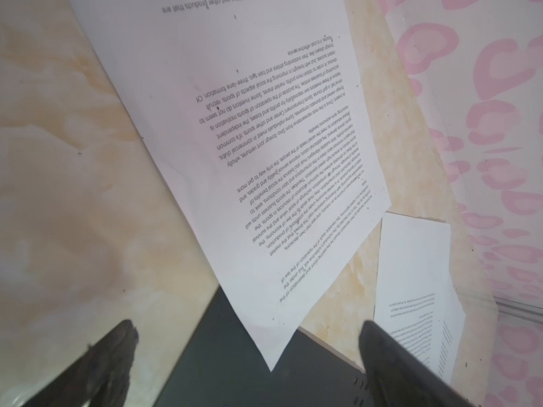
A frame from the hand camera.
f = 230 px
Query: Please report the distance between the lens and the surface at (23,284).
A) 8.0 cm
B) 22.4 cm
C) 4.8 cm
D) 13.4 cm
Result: A
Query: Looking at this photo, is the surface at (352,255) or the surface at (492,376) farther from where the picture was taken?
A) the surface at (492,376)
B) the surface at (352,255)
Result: A
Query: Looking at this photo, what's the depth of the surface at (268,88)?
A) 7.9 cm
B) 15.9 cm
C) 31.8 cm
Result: B
